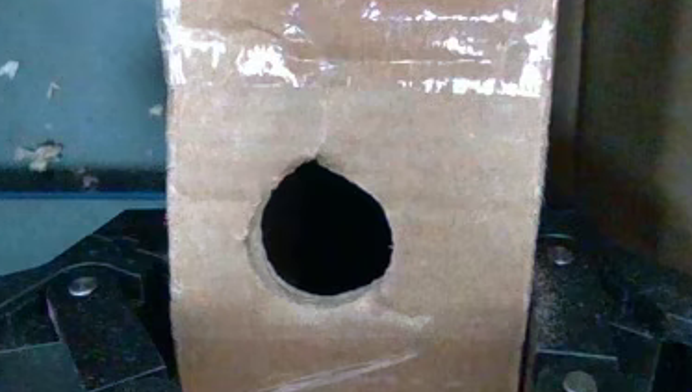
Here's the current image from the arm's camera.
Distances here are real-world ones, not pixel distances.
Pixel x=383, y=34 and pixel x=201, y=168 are 3 cm apart.
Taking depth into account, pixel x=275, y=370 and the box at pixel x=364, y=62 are 4 cm apart.
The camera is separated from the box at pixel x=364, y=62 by 10 cm.
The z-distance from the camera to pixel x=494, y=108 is 10 cm.
